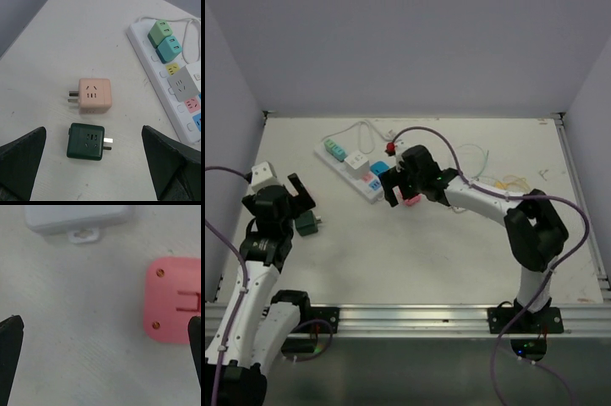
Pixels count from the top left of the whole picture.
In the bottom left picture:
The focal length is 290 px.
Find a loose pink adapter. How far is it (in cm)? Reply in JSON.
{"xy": [184, 300], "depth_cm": 21.3}
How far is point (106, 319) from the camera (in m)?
0.238
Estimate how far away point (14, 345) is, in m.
0.138
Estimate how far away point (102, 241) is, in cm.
23.5
